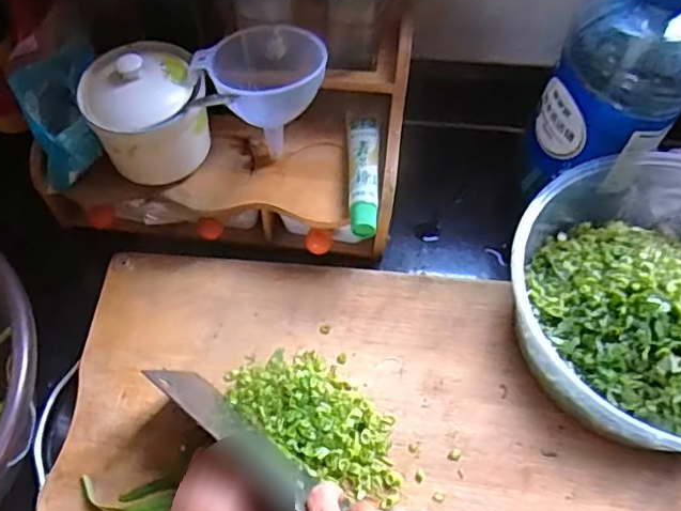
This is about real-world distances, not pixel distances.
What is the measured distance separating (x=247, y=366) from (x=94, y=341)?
0.137 meters

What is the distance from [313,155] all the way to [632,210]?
291mm

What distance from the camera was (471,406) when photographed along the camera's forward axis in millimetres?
486

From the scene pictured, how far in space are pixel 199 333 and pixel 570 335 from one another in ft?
0.976

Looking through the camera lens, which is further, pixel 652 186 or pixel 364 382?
pixel 652 186

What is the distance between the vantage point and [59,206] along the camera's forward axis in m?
0.547

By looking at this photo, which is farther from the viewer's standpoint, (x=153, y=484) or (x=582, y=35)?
(x=582, y=35)

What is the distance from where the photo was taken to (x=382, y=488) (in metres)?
0.448

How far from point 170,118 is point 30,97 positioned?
141mm

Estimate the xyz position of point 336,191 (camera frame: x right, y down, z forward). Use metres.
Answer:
(-0.005, -0.054, 0.522)

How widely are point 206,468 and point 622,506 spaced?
0.301 meters

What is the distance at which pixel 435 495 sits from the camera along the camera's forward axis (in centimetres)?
44.8

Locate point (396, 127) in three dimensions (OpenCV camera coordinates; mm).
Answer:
(45, -108, 521)

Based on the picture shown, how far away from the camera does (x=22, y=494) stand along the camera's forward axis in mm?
439

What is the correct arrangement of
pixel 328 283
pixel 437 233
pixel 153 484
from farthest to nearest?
1. pixel 437 233
2. pixel 328 283
3. pixel 153 484

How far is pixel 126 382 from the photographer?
0.482 m

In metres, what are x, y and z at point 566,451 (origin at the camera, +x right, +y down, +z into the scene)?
(0.170, 0.150, 0.471)

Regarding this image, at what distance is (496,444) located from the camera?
18.57 inches

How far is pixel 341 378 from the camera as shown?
1.600 feet

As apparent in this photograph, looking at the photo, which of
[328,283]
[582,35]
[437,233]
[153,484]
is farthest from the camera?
[437,233]

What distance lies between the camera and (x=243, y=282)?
0.538 meters

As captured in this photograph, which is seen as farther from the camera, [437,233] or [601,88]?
[437,233]

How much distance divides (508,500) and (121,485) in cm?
29.1
